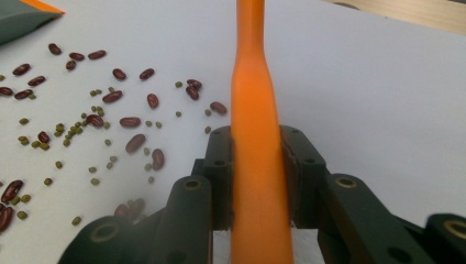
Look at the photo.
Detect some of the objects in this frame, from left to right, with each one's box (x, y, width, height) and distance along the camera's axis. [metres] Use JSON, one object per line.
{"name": "red kidney bean", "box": [1, 179, 22, 23], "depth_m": 0.164}
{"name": "red kidney bean", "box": [12, 64, 19, 12], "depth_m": 0.229}
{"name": "red kidney bean", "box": [14, 89, 19, 11], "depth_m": 0.213}
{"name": "red kidney bean", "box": [27, 76, 19, 11], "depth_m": 0.221}
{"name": "red kidney bean", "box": [48, 43, 14, 12], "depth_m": 0.243}
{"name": "red kidney bean", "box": [69, 53, 16, 9], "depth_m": 0.236}
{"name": "red kidney bean", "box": [86, 114, 18, 14], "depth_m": 0.192}
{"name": "red kidney bean", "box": [88, 50, 19, 9], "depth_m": 0.237}
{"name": "red kidney bean", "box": [102, 90, 21, 13], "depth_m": 0.206}
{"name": "red kidney bean", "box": [112, 68, 14, 12], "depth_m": 0.219}
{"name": "red kidney bean", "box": [120, 117, 21, 11], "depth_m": 0.191}
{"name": "red kidney bean", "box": [125, 134, 21, 19], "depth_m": 0.181}
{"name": "red kidney bean", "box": [140, 68, 15, 12], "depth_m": 0.219}
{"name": "red kidney bean", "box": [147, 94, 11, 15], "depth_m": 0.203}
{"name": "red kidney bean", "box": [152, 148, 13, 22], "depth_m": 0.174}
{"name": "red kidney bean", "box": [186, 86, 13, 14], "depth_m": 0.203}
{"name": "red kidney bean", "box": [210, 101, 18, 15], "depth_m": 0.195}

